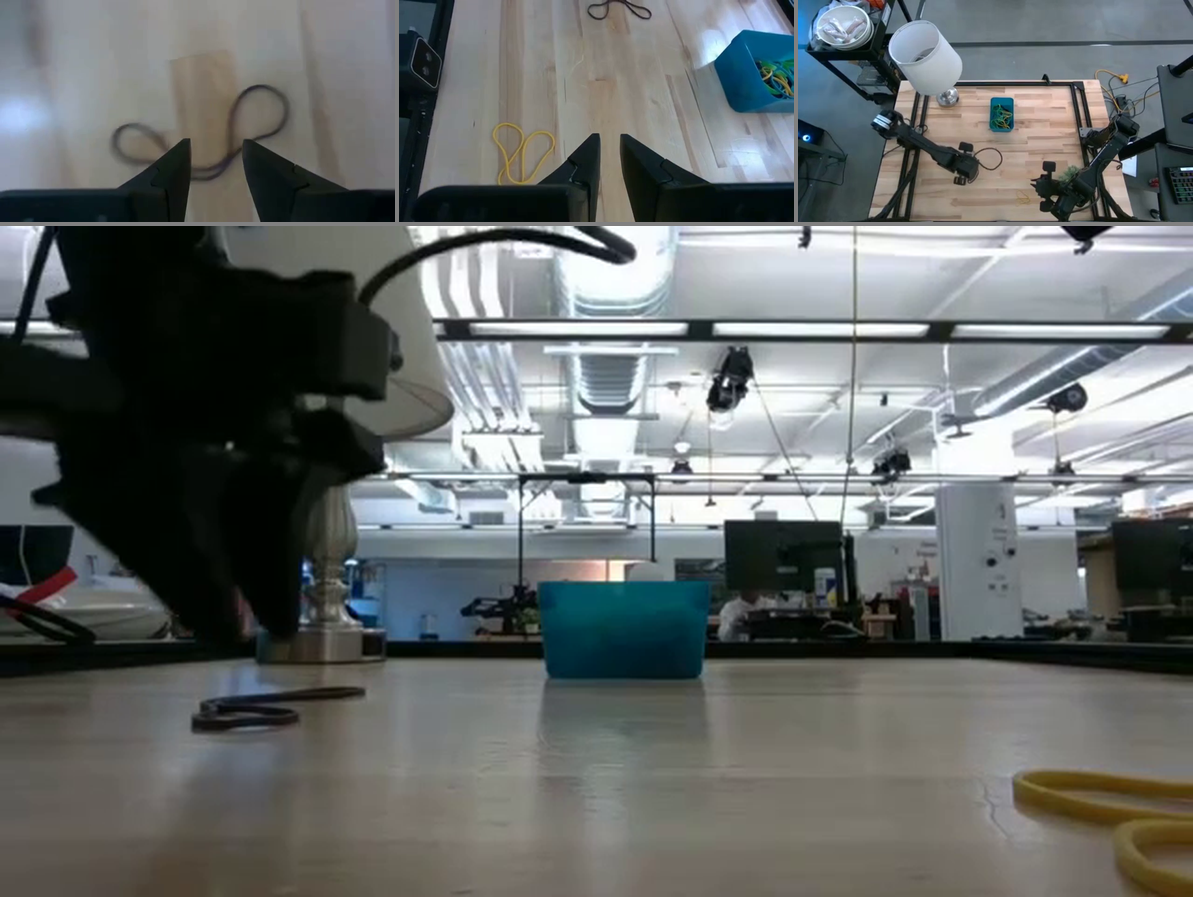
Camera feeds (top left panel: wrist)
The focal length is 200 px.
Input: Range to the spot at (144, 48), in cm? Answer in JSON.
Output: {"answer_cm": 14.0}
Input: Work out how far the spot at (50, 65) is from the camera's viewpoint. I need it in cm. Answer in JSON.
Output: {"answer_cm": 15.4}
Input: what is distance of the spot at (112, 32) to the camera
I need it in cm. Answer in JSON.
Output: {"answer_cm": 14.3}
